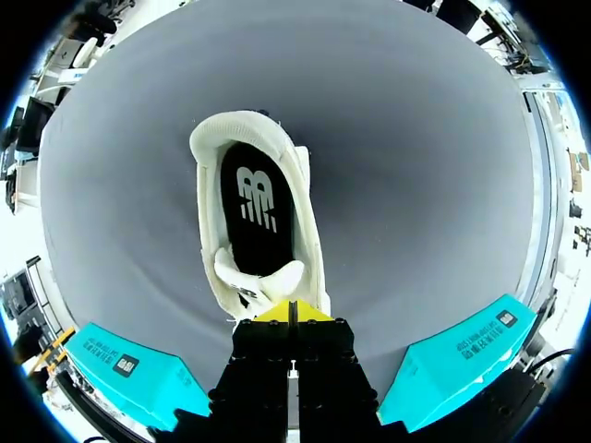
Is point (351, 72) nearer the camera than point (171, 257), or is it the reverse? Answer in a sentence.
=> Point (351, 72) is nearer the lens.
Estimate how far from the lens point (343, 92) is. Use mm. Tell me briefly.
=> Close to 177 millimeters.
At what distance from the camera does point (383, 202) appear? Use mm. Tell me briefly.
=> 202 millimeters or so.
